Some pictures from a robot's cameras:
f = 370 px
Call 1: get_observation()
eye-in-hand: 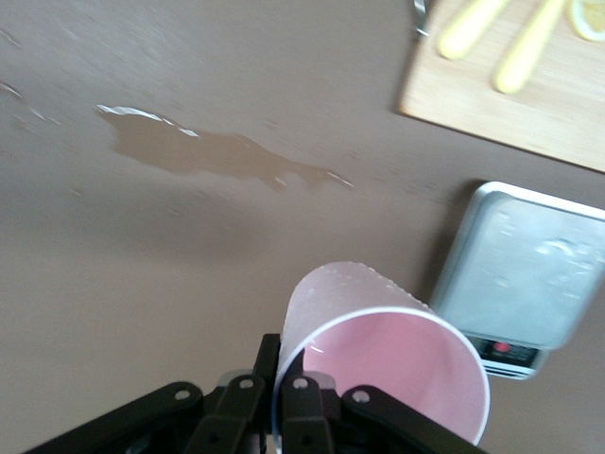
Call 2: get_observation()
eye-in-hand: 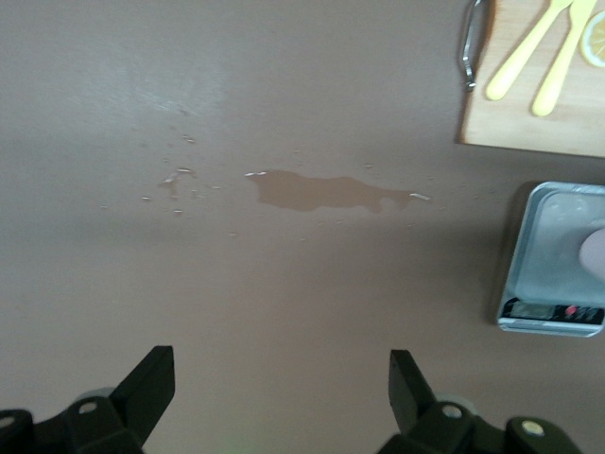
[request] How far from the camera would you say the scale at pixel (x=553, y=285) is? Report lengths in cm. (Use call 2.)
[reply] 45.6 cm
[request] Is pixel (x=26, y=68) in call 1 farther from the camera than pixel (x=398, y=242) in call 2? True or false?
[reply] False
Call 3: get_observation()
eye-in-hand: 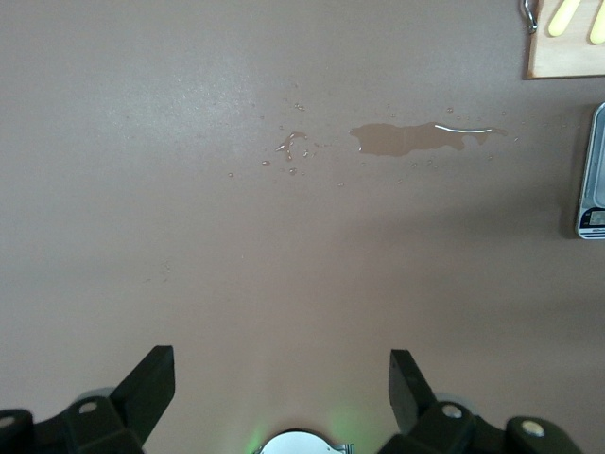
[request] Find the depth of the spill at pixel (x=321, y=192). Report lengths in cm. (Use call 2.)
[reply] 46.2 cm
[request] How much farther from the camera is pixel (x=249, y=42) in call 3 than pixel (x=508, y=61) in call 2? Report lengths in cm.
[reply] 11.7 cm
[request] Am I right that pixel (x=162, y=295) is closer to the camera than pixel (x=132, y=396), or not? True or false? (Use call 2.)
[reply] False
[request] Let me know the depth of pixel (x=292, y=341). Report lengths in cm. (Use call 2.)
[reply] 52.5 cm
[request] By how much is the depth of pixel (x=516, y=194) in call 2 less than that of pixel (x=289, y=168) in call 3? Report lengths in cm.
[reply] 10.2 cm
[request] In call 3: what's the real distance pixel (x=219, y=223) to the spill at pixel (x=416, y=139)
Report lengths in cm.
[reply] 33.1 cm
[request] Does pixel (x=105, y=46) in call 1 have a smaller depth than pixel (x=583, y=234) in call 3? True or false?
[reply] True
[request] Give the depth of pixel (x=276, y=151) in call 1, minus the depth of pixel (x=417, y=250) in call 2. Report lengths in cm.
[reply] -14.9 cm
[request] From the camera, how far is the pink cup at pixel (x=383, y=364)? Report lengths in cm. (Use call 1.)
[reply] 21.1 cm
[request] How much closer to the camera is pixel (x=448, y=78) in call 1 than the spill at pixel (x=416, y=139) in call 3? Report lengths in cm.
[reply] 24.0 cm
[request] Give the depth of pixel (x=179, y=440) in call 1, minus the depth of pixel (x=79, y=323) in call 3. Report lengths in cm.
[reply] -53.5 cm
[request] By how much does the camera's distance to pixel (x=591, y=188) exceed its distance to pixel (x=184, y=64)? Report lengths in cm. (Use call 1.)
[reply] 5.4 cm
